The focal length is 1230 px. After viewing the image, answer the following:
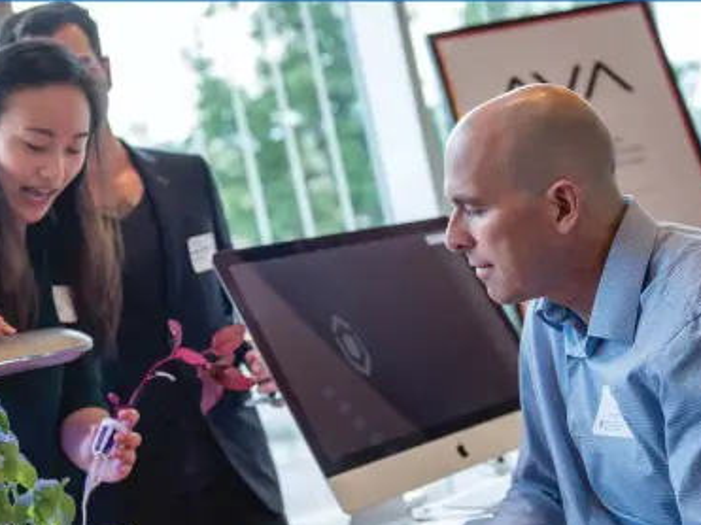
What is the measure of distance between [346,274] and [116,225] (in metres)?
0.52

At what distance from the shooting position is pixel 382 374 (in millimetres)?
2449

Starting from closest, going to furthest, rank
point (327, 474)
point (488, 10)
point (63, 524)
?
point (63, 524) < point (327, 474) < point (488, 10)

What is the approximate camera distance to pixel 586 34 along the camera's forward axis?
364 cm

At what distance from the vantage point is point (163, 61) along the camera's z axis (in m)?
3.28

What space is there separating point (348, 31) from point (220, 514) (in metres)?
1.78

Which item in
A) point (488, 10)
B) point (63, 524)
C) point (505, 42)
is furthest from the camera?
point (488, 10)

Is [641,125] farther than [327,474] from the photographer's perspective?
Yes

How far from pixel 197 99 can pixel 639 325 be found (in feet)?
6.37

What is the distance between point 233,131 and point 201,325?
103 cm

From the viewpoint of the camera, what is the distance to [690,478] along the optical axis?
1.59m

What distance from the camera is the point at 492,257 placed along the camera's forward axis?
1.86m

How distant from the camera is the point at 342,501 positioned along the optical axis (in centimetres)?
224

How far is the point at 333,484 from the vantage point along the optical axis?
2237 mm

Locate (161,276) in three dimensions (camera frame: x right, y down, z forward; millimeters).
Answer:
(-415, 31, 2695)

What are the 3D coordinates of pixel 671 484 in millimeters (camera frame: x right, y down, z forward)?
(437, 303, 1702)

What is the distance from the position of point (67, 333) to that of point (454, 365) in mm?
1008

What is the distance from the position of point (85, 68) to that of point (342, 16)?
144 centimetres

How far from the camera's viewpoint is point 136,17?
3.20 meters

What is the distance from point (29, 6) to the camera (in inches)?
108

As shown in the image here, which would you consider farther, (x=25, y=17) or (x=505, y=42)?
(x=505, y=42)

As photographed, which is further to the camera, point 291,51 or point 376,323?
point 291,51

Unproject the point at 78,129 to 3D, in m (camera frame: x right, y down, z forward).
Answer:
(-0.56, -0.28, 2.54)
